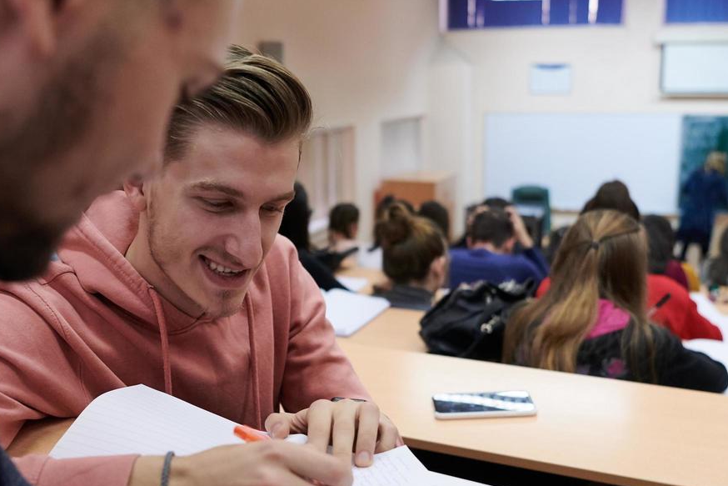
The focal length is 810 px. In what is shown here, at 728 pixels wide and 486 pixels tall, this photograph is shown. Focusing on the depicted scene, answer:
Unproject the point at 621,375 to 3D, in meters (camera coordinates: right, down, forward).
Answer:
(0.69, 0.36, 2.21)

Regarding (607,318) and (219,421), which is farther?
(607,318)

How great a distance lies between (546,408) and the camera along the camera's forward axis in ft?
6.00

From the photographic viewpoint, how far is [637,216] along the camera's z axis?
3960mm

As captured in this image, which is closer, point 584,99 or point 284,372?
point 284,372

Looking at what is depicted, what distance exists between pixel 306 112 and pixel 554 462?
0.83 m

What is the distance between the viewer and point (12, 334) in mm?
1133

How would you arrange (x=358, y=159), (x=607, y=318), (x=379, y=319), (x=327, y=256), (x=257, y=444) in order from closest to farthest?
1. (x=257, y=444)
2. (x=607, y=318)
3. (x=379, y=319)
4. (x=327, y=256)
5. (x=358, y=159)

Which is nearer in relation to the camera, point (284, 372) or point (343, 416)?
point (343, 416)

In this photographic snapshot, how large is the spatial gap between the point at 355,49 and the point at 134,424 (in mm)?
6379

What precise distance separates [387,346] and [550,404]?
3.53 feet

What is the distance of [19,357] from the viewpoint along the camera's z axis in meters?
1.11

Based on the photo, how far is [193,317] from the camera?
132 cm

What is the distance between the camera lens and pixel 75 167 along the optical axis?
1.50 feet

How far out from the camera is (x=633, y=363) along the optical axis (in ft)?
7.20

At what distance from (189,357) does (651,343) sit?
1355 millimetres

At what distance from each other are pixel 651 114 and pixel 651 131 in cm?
16

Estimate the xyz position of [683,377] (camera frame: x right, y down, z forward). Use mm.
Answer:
(835, 353, 2155)

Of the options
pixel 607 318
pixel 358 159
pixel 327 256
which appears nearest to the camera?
pixel 607 318

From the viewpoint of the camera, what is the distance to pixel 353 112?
717 cm

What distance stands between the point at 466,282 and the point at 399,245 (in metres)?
0.56

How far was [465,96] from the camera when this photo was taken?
354 inches

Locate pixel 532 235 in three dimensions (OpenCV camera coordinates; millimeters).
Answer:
(1543, -62, 7559)
